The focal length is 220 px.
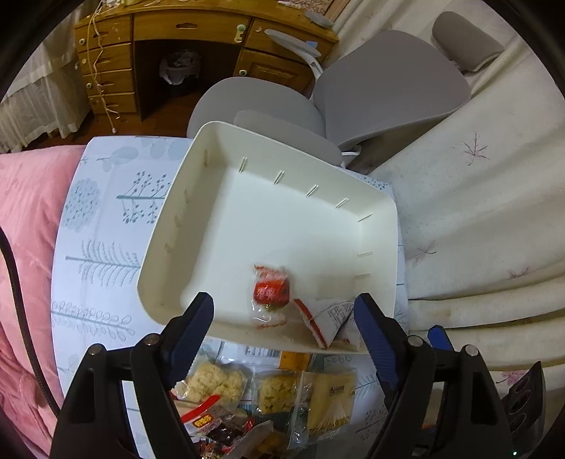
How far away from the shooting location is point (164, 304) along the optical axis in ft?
0.78

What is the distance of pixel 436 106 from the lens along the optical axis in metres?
0.29

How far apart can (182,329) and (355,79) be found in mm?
712

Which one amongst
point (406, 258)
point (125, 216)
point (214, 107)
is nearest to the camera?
point (125, 216)

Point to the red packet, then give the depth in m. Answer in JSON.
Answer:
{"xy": [270, 293], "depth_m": 0.259}

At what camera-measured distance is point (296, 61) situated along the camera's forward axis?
68.4cm

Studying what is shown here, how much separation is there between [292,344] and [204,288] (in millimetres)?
132

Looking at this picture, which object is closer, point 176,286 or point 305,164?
point 176,286

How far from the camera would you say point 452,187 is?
12.72 inches

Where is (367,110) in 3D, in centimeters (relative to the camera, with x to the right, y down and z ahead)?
(21.5, -32.3, 44.4)

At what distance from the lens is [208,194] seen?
0.30 meters

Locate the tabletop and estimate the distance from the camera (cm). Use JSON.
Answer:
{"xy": [106, 219], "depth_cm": 23.8}

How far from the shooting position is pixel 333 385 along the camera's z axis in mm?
246

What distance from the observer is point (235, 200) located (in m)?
0.32

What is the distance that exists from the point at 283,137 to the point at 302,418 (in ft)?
1.45

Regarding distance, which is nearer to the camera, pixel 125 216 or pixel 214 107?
pixel 125 216

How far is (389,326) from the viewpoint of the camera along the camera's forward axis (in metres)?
0.08

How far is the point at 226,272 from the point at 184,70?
1278 mm

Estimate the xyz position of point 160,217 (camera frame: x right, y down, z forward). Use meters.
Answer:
(-0.119, -0.022, 0.192)
